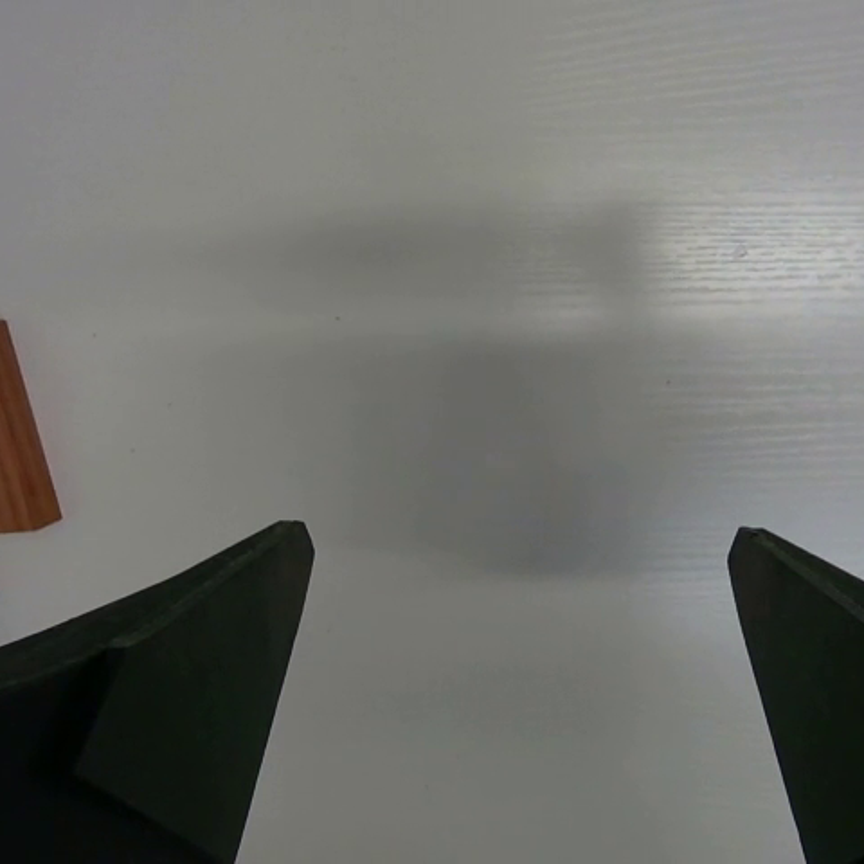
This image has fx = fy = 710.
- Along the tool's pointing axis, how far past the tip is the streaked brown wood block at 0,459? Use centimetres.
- Still 10.6 centimetres.
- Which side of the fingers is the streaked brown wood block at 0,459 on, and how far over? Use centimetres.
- 21.5 centimetres to the left or so.
